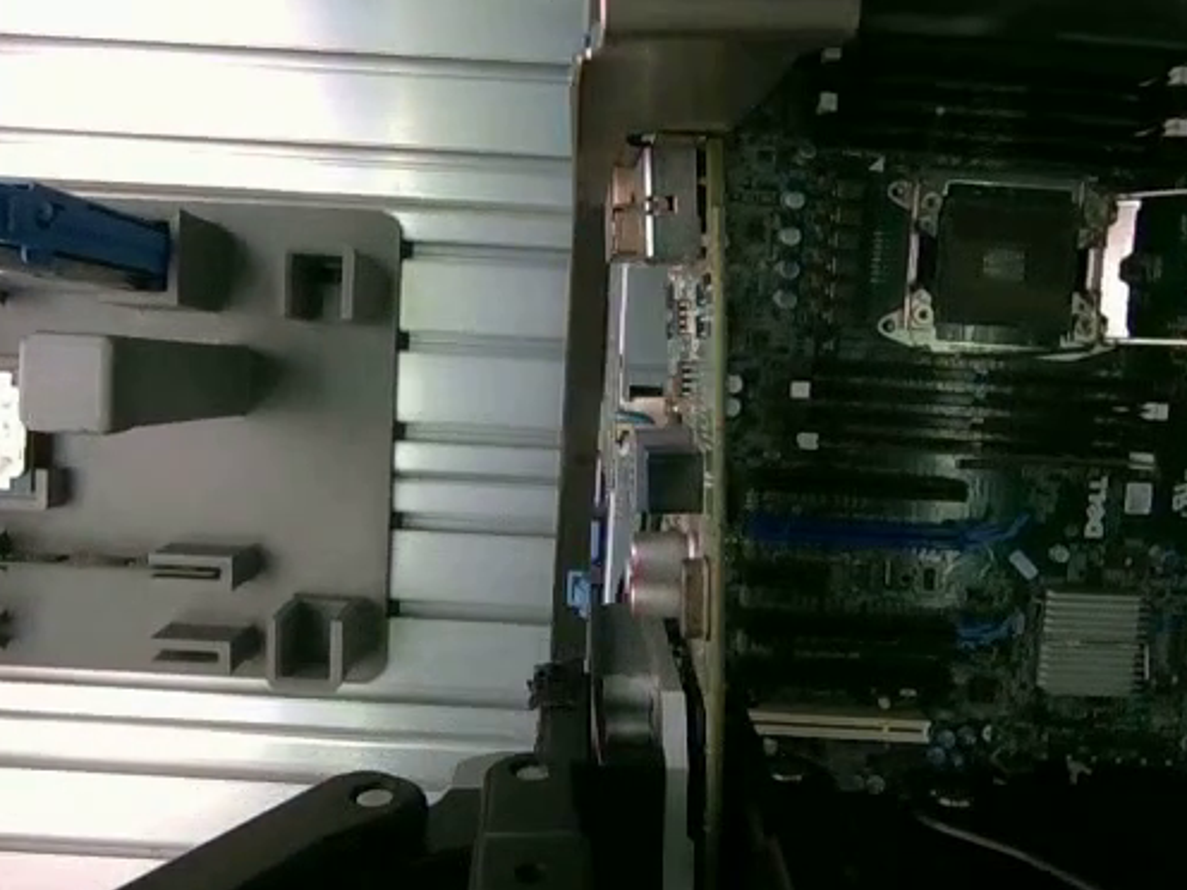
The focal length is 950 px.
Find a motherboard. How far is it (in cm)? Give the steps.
Position in the image: (1013, 290)
Edge pixels: (997, 770), (1020, 50)
Size in the image = √((1020 − 997)² + (770 − 50)²) = 720 px
Actual size ≈ 30.7 cm
Depth = focal length × actual size / size in the image = 950 × 30.7 / 720 = 40.5 cm
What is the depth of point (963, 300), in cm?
39.3
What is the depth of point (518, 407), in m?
0.416
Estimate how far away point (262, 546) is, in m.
0.416
